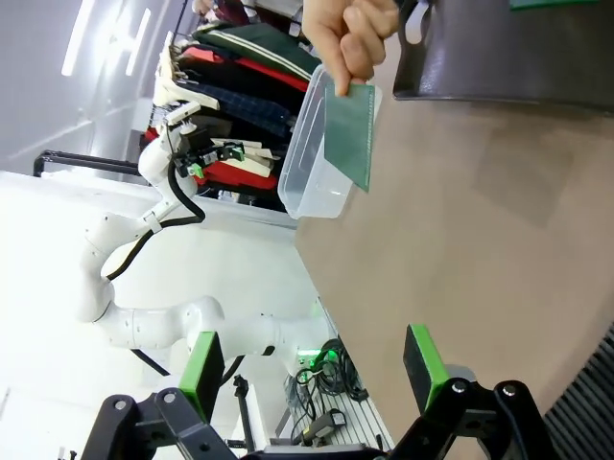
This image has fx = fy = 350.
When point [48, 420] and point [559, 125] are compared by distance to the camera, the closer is point [559, 125].
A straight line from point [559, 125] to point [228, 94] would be 1.60 meters long.
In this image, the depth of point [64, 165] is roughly 1.81 meters.
